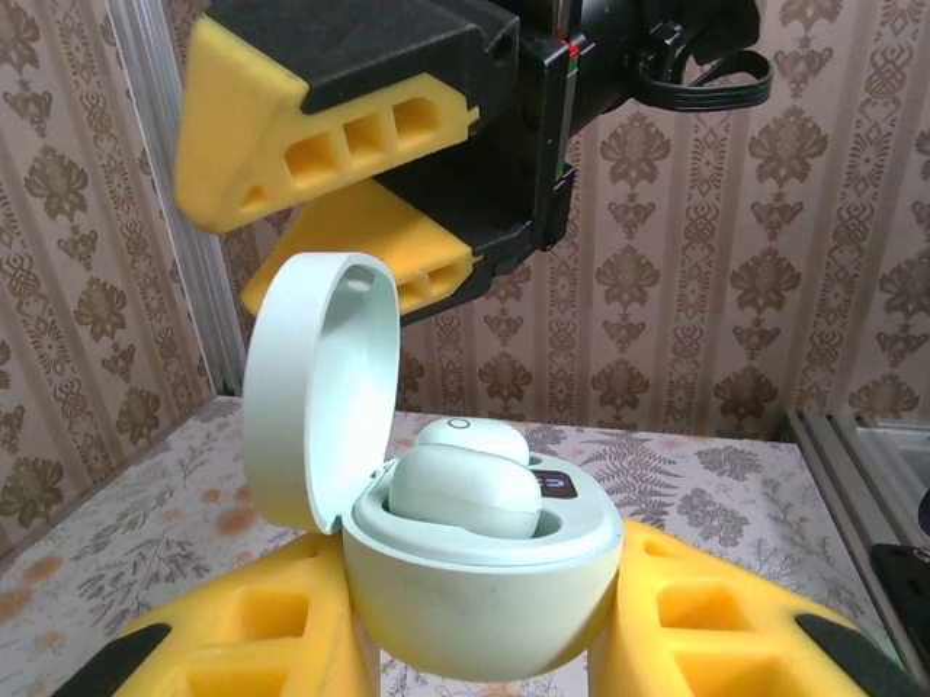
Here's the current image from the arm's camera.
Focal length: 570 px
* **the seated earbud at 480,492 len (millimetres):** 20
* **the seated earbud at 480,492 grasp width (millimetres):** 10
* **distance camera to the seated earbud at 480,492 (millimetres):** 71
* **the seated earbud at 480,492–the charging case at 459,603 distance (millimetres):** 13
